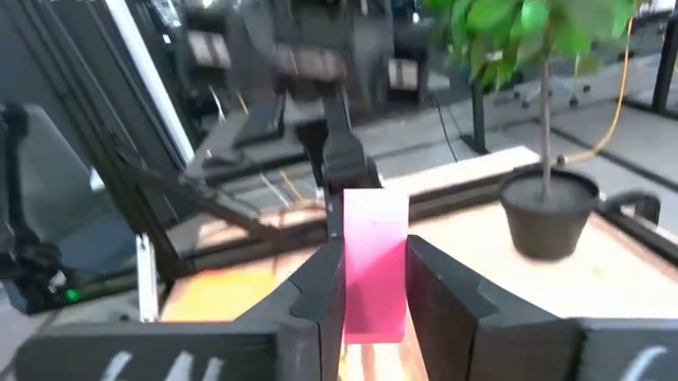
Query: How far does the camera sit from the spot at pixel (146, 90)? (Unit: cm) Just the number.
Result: 305.6
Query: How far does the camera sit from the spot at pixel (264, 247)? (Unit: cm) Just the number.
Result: 64.4
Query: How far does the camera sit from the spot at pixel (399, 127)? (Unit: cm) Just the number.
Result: 362.0
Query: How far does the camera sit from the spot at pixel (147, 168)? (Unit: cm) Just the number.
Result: 55.5
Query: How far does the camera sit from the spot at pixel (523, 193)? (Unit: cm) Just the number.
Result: 49.6
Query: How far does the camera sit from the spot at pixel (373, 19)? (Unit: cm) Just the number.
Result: 26.3
